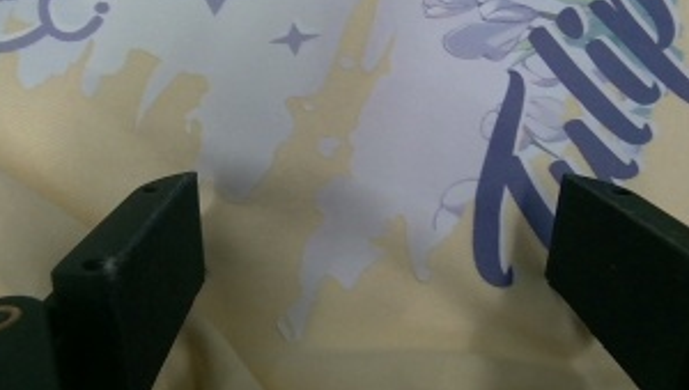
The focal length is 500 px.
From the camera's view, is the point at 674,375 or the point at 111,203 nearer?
the point at 674,375

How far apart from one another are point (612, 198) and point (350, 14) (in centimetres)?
6.9

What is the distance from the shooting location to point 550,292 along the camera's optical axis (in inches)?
3.77

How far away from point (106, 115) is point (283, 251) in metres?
0.05

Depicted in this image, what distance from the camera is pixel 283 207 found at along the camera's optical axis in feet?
0.36

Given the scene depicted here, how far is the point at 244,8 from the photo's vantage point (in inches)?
4.51

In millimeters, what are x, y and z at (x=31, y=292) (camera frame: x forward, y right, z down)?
(89, -57, 18)

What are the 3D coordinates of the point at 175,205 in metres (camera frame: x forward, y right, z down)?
(0.079, -0.027, 0.002)

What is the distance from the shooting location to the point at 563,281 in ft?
0.29

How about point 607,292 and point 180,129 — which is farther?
point 180,129

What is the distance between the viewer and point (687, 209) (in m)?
0.11

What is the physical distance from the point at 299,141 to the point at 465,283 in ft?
0.16

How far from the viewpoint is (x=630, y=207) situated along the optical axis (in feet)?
0.26

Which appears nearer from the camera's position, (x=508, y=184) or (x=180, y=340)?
(x=180, y=340)

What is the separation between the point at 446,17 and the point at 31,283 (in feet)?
0.34

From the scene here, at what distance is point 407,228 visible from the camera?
11.0 centimetres

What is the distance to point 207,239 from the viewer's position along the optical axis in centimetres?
10.8

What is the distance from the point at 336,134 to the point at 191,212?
40mm

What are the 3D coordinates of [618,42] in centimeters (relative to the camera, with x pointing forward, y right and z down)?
(11.7, 6.5, -3.6)

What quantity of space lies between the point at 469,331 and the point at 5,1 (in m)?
0.13

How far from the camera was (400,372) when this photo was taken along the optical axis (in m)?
0.10
